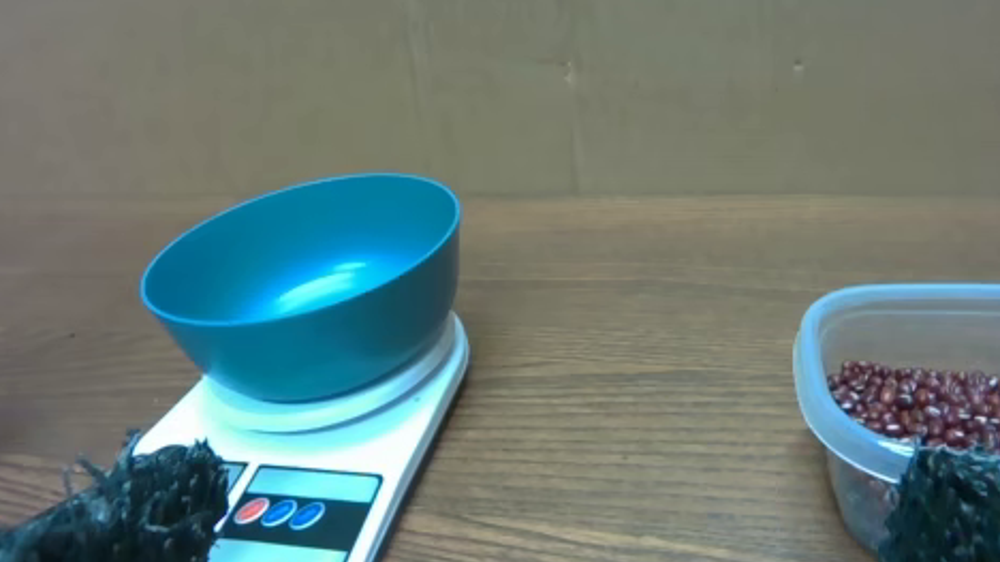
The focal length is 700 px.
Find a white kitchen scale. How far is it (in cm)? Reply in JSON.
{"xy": [321, 456], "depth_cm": 33.7}
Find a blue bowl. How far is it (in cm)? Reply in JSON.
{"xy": [302, 289], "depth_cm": 43.9}
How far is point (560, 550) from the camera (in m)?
0.301
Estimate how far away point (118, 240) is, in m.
0.671
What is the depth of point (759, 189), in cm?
61.0
